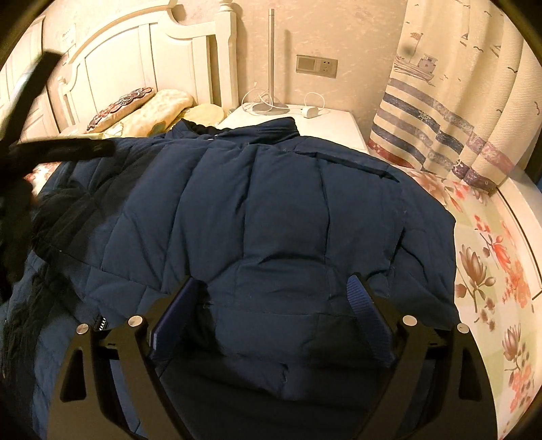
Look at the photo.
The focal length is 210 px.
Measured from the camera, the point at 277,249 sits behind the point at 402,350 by 70 millimeters.
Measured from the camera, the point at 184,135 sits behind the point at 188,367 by 182 millimeters.
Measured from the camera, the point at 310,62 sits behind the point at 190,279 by 596 millimeters.
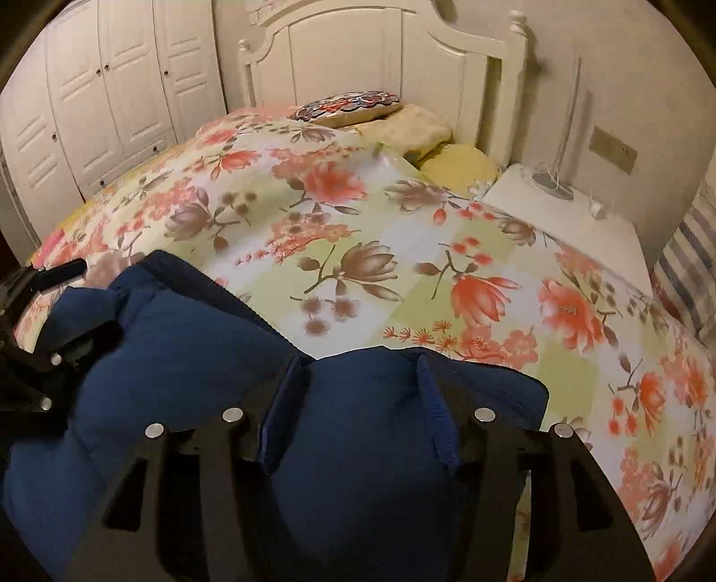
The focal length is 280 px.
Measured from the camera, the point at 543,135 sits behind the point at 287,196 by 353 millimeters.
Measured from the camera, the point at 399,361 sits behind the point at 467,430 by 51 millimeters.
